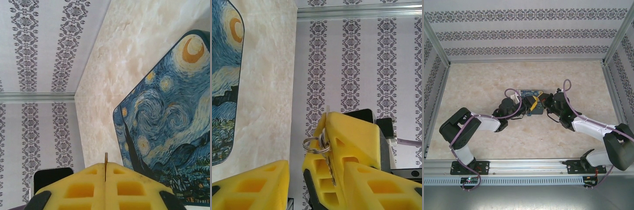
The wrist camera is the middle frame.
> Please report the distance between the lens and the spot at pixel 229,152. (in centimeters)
14.1 cm
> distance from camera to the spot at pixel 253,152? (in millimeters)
331 mm
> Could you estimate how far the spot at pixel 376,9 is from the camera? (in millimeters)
657 mm
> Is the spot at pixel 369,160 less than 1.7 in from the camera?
no
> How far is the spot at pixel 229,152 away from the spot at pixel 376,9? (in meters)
0.721 m
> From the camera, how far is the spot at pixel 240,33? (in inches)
6.0 in
